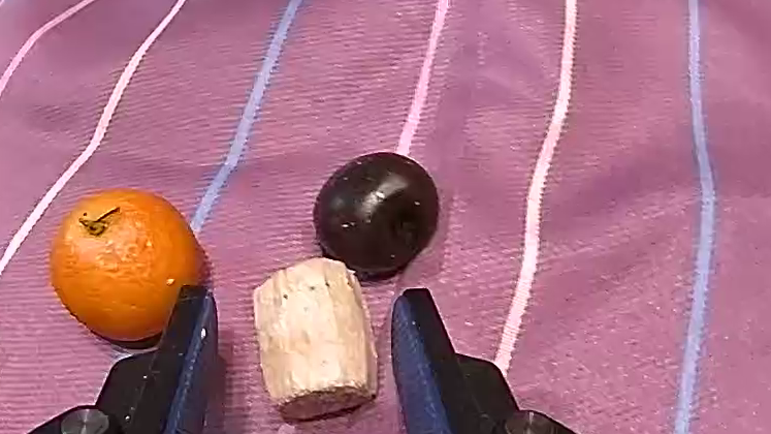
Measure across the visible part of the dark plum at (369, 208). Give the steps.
Physical span ≈ 2.6 cm
Edge pixels: (327, 181), (427, 246)
Apparent span = √((427 − 327)² + (246 − 181)²) = 119 px
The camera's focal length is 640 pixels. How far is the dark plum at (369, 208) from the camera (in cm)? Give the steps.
Distance from the camera = focal length × physical span / apparent span = 640 × 2.6 / 119 = 14.0 cm
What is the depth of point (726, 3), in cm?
17.5
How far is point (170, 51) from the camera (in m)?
0.193
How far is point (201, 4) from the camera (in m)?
0.206
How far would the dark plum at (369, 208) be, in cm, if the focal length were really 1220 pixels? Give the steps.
Distance from the camera = focal length × physical span / apparent span = 1220 × 2.6 / 119 = 26.7 cm
